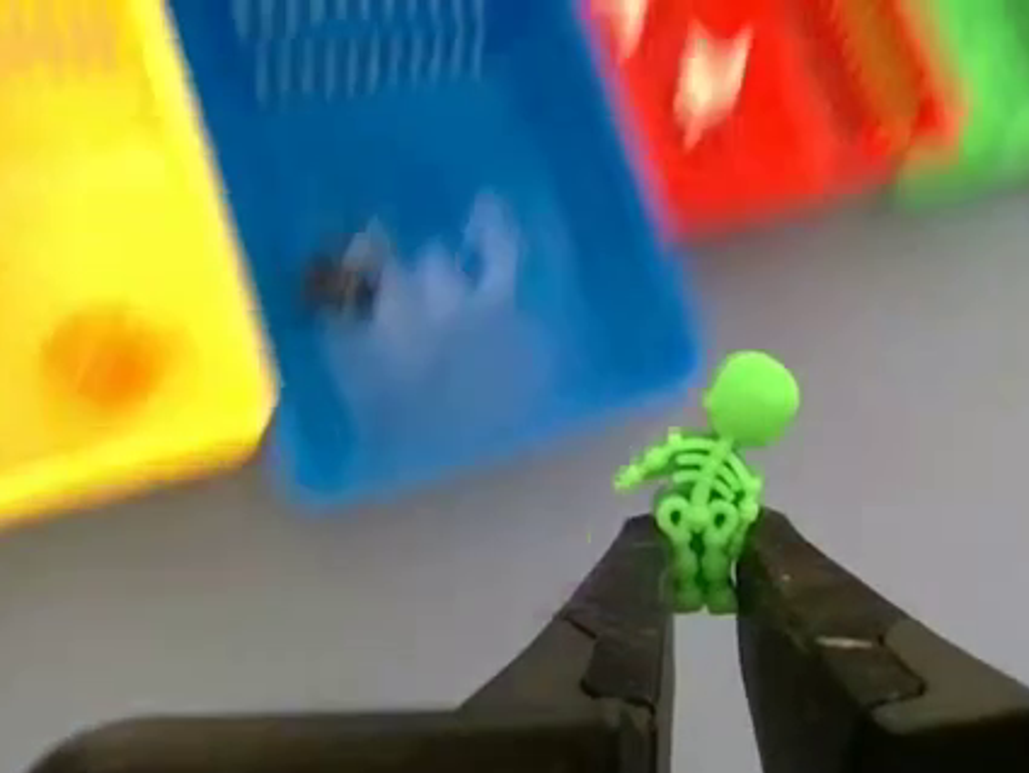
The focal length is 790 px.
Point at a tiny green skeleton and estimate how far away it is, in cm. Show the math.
Position in the image: (713, 488)
Edge pixels: (643, 457), (760, 494)
Span in the image = sqrt((760 - 643)^2 + (494 - 457)^2) = 123 px
Real span ≈ 1.6 cm
Distance = focal length * real span / span in the image = 790 * 1.6 / 123 = 10.3 cm
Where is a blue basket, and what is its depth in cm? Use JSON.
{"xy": [422, 158], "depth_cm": 26.9}
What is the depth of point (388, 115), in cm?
26.9
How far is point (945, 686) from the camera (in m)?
0.062
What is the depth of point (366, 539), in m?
0.241
